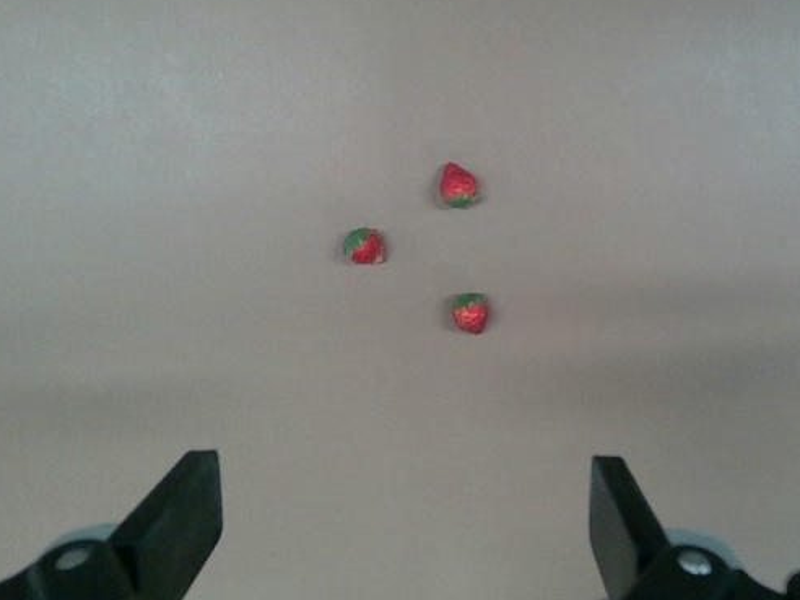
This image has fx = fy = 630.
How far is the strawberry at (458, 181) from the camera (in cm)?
53.8
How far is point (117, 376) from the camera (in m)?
0.569
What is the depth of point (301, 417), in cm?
57.8
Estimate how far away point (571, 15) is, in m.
0.542
